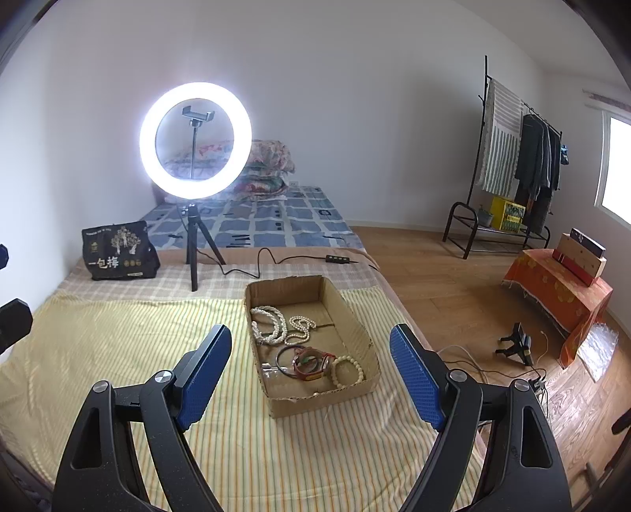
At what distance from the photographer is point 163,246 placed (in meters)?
0.719

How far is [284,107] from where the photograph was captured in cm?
142.4

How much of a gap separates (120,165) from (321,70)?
140.1 centimetres

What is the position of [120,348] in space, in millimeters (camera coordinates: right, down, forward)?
(-357, 164, 332)

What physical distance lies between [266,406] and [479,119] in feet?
8.246

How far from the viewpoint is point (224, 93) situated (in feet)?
1.199

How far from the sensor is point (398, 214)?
1938 mm

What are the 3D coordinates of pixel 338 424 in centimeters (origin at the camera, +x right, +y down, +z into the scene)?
(3.8, 22.7, 28.2)

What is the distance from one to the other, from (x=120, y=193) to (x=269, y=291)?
0.869 metres

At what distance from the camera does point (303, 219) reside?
105.2 cm

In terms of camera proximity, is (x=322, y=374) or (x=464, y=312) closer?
(x=322, y=374)

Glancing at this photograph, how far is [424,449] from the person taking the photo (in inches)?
9.22

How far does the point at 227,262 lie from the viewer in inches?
25.23

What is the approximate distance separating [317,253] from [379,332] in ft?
1.148

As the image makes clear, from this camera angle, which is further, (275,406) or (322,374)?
(322,374)

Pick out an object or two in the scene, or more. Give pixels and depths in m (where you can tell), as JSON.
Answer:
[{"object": "tangled pearl necklaces", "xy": [276, 325]}, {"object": "cardboard box", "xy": [367, 347], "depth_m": 0.357}, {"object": "striped bedspread", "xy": [118, 347], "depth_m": 0.334}]

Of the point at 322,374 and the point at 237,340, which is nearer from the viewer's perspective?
the point at 322,374

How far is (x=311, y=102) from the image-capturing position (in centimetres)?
142.6
